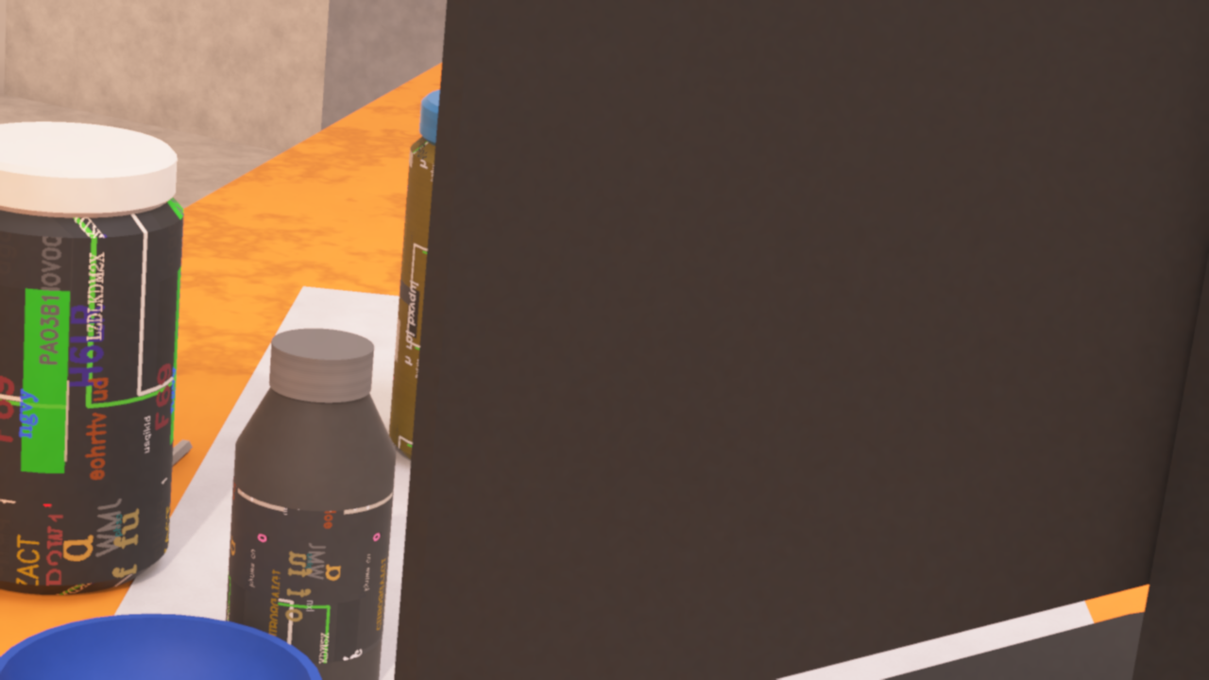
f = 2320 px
how far past the bottle seen at (315, 505) is the point at (422, 284), depth-wise
[centimeters]
19.8
What's the camera depth reading for the point at (145, 228) in centimeters?
72.1
How far does the camera sit from the point at (260, 653) in centimeters?
66.9
Is the camera closer to the point at (158, 103) than to the point at (116, 456)? Reply YES or NO.
NO
Range to the point at (97, 122) in centimeters?
504.4
How much distance separates the camera from the point at (761, 475) in centimeters?
53.7
What's the distance between the point at (97, 122) and the bottle seen at (315, 505) in centimeters?
452.3
